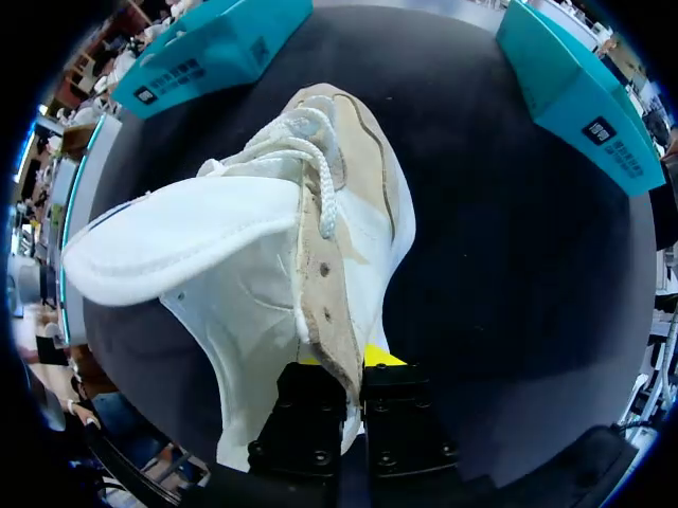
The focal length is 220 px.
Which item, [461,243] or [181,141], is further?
[181,141]

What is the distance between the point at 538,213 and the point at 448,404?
0.784 ft

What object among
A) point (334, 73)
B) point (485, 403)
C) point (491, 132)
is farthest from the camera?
point (334, 73)

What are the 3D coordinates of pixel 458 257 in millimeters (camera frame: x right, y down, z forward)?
(99, -3, 196)

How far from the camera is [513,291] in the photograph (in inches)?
7.41

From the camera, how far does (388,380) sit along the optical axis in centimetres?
7.8

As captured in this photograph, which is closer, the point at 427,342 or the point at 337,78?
the point at 427,342

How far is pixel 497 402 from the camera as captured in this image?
0.18m

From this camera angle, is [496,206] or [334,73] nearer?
[496,206]

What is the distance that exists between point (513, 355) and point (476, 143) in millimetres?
242

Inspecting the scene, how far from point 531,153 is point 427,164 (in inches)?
6.29

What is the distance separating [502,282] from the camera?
190mm

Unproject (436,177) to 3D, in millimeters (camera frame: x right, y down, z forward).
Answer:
(83, -84, 202)

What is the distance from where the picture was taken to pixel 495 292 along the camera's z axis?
190mm

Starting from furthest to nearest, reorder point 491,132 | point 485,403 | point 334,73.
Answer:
point 334,73 → point 491,132 → point 485,403

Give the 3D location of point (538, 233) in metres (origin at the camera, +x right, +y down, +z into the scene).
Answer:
(0.211, -0.031, 0.189)

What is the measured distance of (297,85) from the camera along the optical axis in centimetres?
22.4

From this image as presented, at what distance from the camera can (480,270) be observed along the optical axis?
19.3cm

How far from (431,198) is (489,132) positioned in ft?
0.43

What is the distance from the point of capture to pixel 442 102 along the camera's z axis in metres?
0.21

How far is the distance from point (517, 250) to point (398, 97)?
221mm

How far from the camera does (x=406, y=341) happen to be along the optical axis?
0.19m

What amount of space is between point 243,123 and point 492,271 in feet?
1.13
